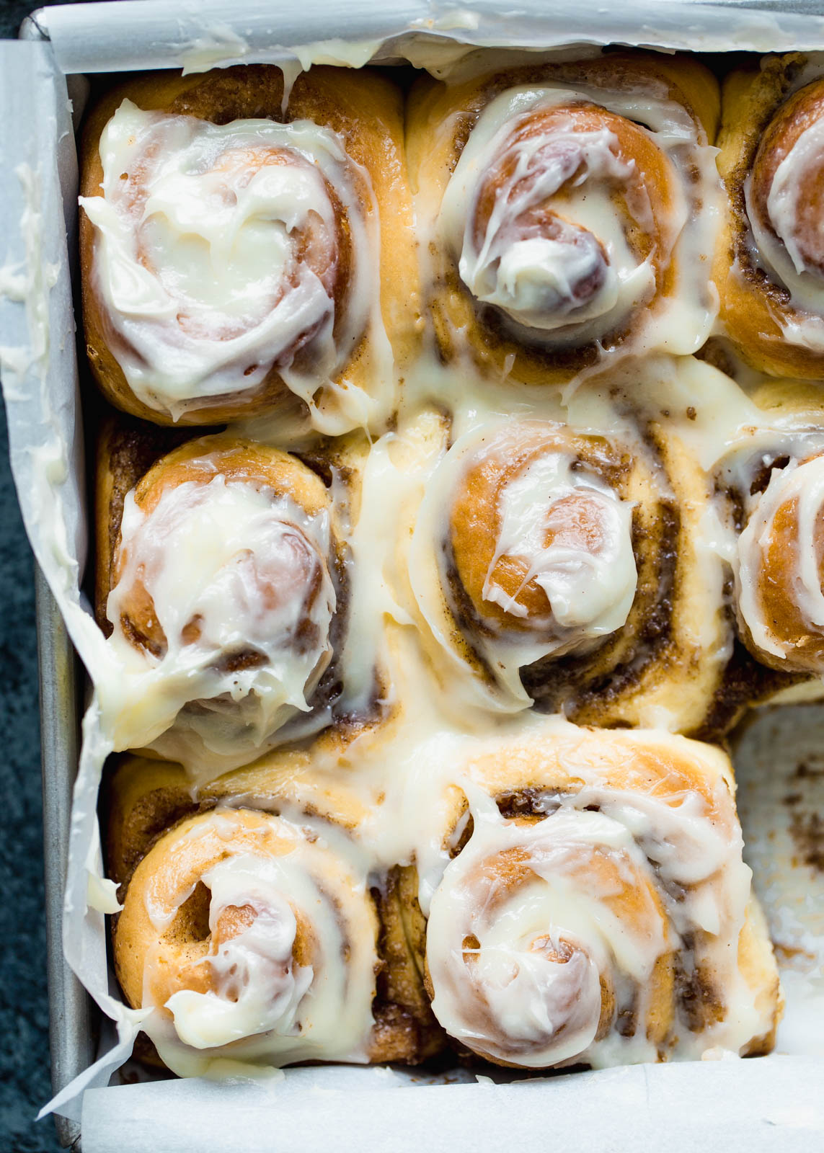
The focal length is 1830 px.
<question>What would you say the width of the cinnamon roll at <247, 245> is (cm)? Format: JSON</question>
<answer>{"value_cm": 7.7}</answer>
<question>What's the actual width across the golden brown baked dough at <599, 906> (cm)? Format: JSON</question>
<answer>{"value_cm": 8.2}</answer>
<question>distance from camera to the golden brown baked dough at <599, 906> (cm)? Format: JSON</question>
<answer>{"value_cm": 40.9}</answer>
